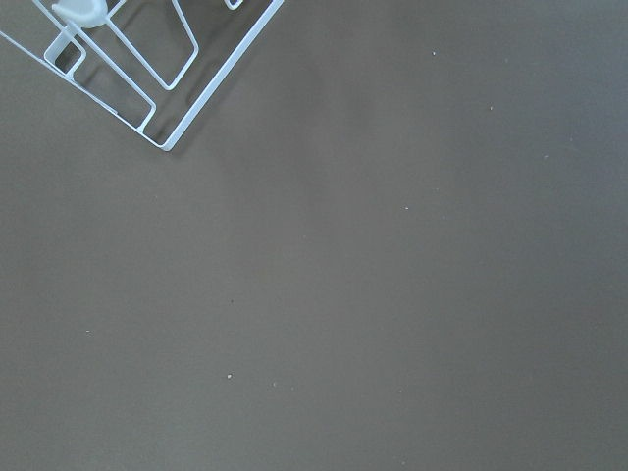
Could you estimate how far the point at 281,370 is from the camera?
37.7 centimetres

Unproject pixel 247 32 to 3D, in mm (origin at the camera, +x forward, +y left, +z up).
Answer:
(388, 57, 174)

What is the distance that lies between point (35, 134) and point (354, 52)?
282 millimetres

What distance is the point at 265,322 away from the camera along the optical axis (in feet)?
1.243

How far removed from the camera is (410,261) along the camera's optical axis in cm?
37.7

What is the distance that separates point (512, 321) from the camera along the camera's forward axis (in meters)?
0.372

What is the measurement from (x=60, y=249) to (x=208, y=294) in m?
0.133

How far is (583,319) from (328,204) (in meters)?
0.228

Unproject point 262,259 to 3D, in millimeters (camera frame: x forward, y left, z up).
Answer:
(381, 43, -18)

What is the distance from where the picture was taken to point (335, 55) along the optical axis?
385mm

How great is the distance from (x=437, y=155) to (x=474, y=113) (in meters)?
0.047

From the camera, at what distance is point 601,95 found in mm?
376

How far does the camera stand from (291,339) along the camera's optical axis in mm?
378

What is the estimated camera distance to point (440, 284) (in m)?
0.375

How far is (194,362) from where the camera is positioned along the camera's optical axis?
0.380m

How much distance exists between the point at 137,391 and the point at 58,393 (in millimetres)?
68

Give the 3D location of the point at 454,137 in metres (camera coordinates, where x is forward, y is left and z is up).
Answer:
(0.379, -0.116, 0.083)

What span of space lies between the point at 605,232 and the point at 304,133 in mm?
260
